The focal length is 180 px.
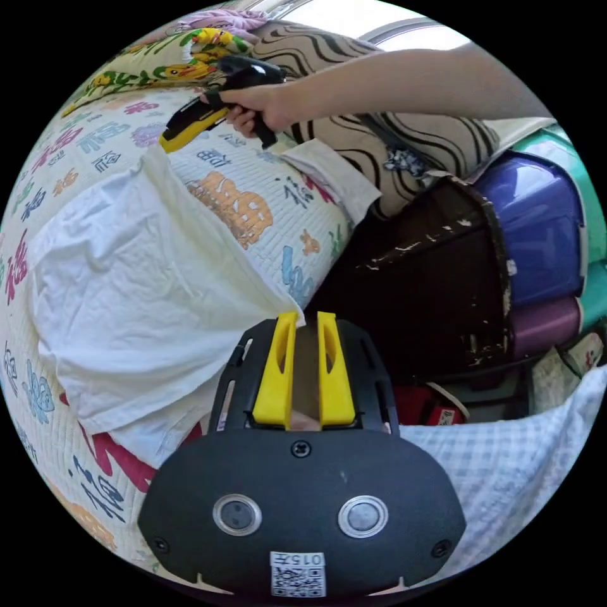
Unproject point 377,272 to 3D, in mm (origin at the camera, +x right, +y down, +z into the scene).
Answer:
(179, -95, 424)

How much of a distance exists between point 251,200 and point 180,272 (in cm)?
19.1

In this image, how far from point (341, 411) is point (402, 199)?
2.181ft

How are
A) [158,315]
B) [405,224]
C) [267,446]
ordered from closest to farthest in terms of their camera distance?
[267,446]
[158,315]
[405,224]

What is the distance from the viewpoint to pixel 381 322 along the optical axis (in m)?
0.52

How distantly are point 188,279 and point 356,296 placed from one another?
1.410 ft

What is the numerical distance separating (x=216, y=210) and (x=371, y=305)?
17.60 inches

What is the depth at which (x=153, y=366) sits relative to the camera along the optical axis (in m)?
0.12

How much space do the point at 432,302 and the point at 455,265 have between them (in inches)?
4.92

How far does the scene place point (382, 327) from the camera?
0.54 m

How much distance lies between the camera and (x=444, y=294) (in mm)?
371

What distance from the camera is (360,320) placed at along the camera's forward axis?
1.814ft

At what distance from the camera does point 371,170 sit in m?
0.44

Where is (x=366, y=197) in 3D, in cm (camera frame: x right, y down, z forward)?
(17.7, -33.3, 45.1)

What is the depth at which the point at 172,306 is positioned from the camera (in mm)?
159

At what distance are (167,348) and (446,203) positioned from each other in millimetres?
602

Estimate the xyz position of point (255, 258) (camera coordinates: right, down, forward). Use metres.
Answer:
(-0.076, -0.074, 0.248)

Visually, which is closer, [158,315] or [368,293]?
[158,315]

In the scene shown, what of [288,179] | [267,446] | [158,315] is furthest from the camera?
[288,179]

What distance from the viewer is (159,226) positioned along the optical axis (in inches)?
6.41

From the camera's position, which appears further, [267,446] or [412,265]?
[412,265]

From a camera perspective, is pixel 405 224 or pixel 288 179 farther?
pixel 405 224

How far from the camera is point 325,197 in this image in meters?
0.42
